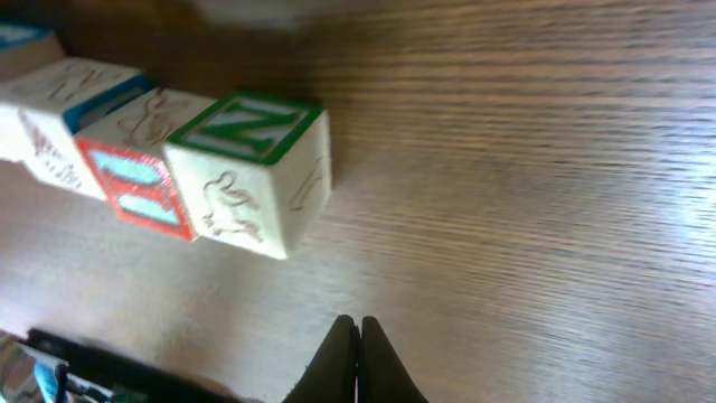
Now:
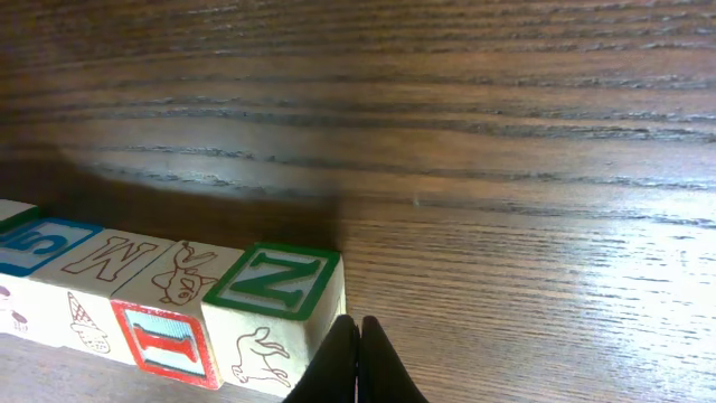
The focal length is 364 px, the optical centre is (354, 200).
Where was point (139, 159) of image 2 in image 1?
out of view
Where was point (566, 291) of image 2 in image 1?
[665, 95]
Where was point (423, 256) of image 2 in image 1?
[462, 62]
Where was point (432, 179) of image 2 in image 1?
out of view
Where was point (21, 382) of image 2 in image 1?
[73, 255]
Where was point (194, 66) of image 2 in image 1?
out of view
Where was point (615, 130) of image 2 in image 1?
out of view
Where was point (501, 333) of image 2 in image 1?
[560, 167]
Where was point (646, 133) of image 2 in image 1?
out of view
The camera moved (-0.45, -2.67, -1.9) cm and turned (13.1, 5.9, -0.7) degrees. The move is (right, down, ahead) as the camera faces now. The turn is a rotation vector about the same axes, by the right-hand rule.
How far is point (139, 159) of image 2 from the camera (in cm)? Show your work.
Match in image 1: out of view, so can't triangulate
Depth ≈ 11.5 cm
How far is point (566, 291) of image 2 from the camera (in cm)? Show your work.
Match in image 1: (665, 95)
Lens distortion: small
Corrected for the turn = (665, 95) rotated by (-13.1, -5.9, 0.7) degrees = (597, 189)
Shift in y = 189 - 291 = -102 px
Pixels from centre = 189 - 200 = -11 px
Depth = (focal length * move down - pixels from centre * move ahead) / shift = (364 * (-2.67) - (-11) * (-1.9)) / (-102) = (-971.88 - 20.9) / (-102) = -992.78 / (-102) = 9.7 cm
